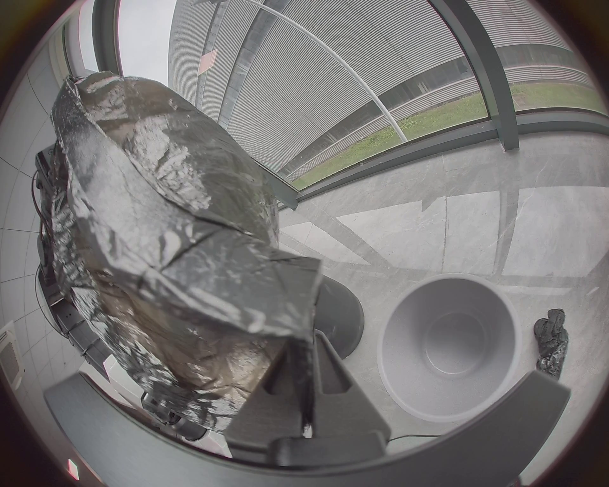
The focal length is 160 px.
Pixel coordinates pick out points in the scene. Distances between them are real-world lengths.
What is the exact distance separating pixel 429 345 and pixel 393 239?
1.266ft

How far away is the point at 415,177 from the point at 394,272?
43.8cm

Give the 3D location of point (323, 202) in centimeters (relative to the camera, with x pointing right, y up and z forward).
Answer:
(14.1, 29.6, 113.6)

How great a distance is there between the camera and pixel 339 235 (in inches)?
33.58

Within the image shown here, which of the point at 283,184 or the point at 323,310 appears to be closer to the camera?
the point at 323,310

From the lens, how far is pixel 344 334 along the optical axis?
44.5cm

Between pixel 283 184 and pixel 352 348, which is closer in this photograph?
pixel 352 348

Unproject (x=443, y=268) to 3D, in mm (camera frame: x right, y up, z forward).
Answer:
(415, -73, 394)

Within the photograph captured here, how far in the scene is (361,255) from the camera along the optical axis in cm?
67.8

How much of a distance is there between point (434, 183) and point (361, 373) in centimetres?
73.9

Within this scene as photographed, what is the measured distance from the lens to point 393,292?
49.8 cm

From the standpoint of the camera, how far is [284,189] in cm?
141.3

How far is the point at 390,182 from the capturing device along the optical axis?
2.344 ft

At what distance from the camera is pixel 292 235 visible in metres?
1.28

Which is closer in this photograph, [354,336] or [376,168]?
[354,336]

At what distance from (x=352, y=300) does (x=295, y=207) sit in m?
1.11

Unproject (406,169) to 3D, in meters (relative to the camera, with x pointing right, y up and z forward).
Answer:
(0.487, 0.353, 0.663)

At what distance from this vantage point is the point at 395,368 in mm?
233

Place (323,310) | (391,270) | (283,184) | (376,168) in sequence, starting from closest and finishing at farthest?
(323,310) → (391,270) → (376,168) → (283,184)

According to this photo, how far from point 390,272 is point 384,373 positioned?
1.258 ft

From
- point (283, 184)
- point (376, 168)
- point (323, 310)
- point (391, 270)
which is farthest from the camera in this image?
point (283, 184)

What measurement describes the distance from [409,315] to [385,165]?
76.4cm

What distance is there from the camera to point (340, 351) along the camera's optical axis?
461mm
